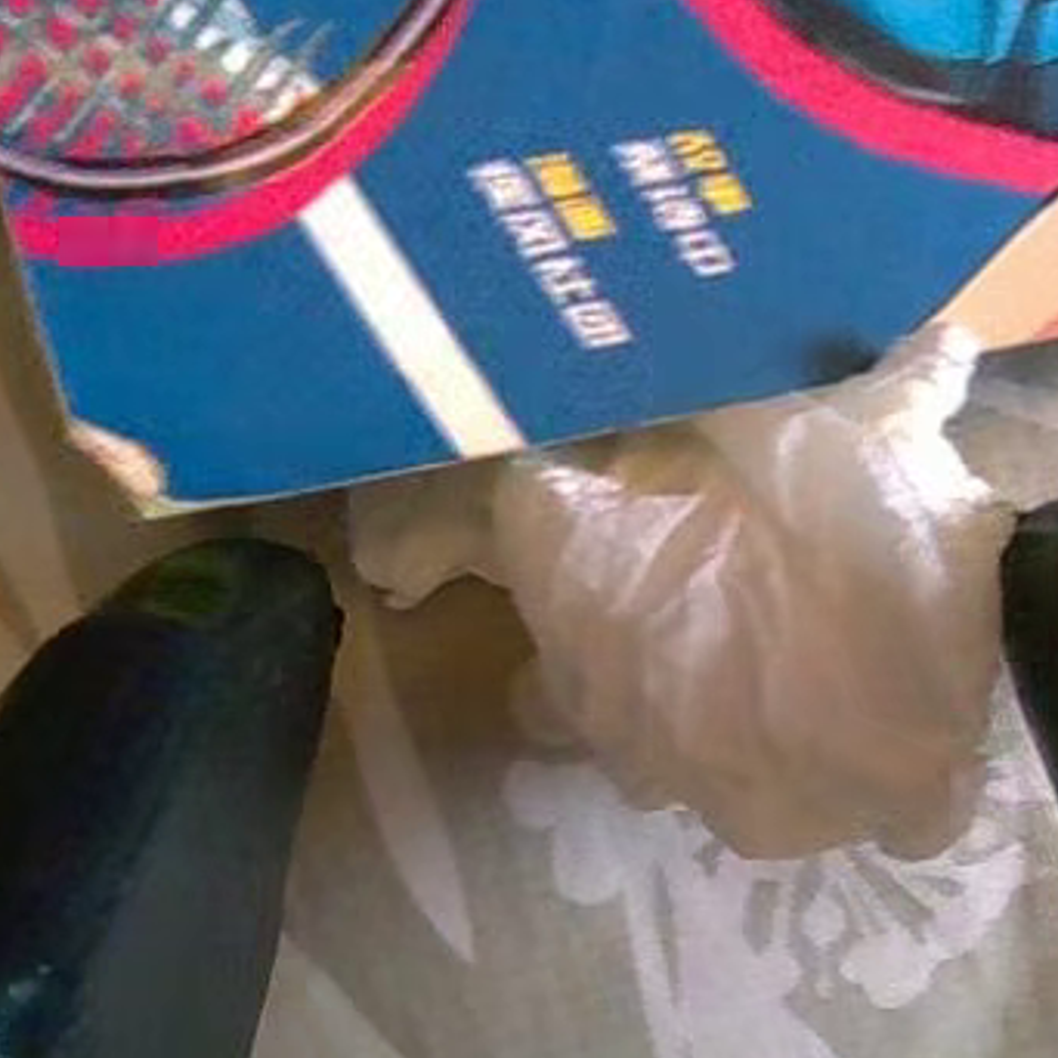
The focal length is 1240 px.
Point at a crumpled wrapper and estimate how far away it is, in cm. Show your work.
Location: (747, 648)
Edge pixels: (662, 429), (781, 858)
Size in pixels = sqrt((781 - 662)^2 + (858 - 429)^2) = 445 px
Real size ≈ 3.6 cm
Depth = focal length * real size / size in pixels = 1240 * 3.6 / 445 = 10.0 cm
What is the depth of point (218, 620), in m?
0.076
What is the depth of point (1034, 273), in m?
0.101
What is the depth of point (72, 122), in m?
0.079
